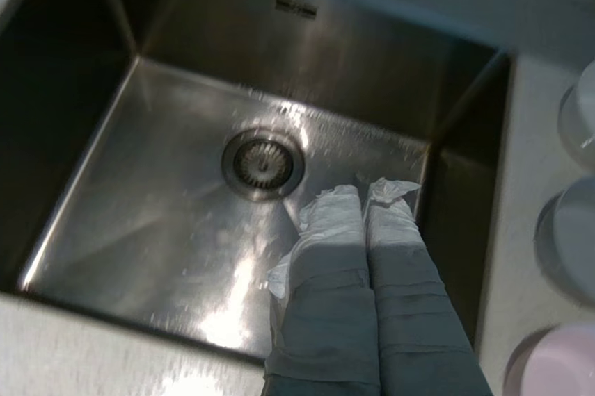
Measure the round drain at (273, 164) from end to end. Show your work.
Real size ≈ 11.2 cm
Endpoints: (222, 164), (303, 164)
Size in pixels = 303 − 222 = 81 px
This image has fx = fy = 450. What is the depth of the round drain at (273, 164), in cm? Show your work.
Distance from the camera = focal length × real size ÷ size in pixels = 450 × 11.2 ÷ 81 = 62.2 cm
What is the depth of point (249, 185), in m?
0.604
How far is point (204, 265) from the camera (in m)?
0.563
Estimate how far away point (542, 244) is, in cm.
38.9
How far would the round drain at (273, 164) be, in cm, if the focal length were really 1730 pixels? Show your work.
Distance from the camera = focal length × real size ÷ size in pixels = 1730 × 11.2 ÷ 81 = 239.2 cm
